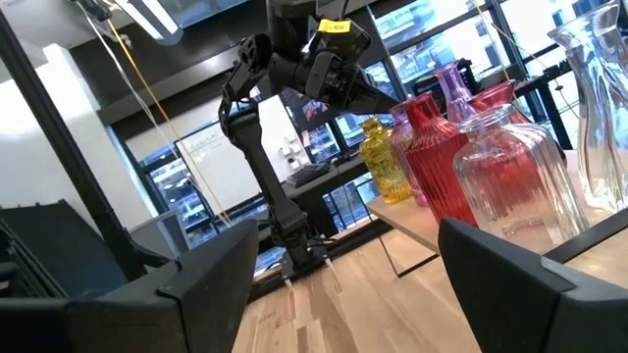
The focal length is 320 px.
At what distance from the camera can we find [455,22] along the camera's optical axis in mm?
3569

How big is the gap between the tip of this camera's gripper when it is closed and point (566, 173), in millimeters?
177

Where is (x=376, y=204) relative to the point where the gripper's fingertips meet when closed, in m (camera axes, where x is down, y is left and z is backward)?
(0.027, -0.080, -0.409)

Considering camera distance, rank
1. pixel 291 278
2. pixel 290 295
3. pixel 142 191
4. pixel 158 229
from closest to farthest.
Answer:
1. pixel 290 295
2. pixel 291 278
3. pixel 158 229
4. pixel 142 191

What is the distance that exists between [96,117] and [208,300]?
402.5 centimetres

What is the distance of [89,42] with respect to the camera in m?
3.372

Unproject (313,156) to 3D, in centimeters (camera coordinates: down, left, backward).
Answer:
(-21.5, 7.5, -342.2)

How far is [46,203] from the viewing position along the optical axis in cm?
301.4

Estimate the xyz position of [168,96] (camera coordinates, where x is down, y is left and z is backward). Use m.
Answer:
(-0.873, 1.664, -3.460)

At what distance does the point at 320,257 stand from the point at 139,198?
10.640ft

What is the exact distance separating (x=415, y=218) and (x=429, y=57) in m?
3.665

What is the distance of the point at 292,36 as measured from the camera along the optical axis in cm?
42.6

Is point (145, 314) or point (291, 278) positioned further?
point (291, 278)

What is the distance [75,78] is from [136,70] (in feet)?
1.954

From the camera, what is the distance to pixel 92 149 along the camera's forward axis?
3.306m

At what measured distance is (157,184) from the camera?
352.1cm

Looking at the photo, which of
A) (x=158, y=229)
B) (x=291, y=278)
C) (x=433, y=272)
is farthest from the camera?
(x=158, y=229)

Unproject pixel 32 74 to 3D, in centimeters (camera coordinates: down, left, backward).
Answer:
(-21.2, 59.7, -65.3)

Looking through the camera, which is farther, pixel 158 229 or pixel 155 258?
pixel 158 229

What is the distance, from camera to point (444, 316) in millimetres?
416

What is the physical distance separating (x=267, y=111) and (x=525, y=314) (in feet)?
11.449

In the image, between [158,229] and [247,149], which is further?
[158,229]

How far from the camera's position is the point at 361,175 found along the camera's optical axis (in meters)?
1.224

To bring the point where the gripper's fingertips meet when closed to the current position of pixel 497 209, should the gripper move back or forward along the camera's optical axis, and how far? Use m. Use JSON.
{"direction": "forward", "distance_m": 0.097}

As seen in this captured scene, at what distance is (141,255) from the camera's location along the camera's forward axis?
73.4cm

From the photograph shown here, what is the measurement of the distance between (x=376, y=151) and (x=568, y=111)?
134.50 inches

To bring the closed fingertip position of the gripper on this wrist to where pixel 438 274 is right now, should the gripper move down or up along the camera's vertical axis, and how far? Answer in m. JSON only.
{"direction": "down", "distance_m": 0.140}
